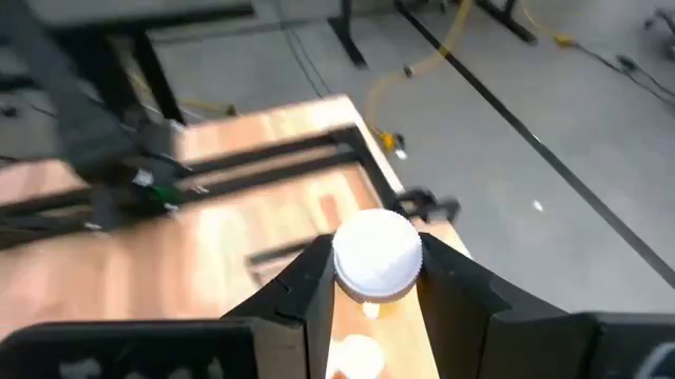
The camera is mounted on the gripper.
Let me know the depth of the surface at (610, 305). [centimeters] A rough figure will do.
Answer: Depth: 132 cm.
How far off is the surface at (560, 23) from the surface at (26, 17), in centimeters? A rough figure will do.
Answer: About 342 cm.
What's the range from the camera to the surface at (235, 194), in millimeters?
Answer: Around 553 mm.
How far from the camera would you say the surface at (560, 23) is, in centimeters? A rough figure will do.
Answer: About 279 cm.
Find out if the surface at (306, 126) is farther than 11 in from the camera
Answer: yes
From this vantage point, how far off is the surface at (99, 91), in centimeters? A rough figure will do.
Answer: About 73 cm from the camera.
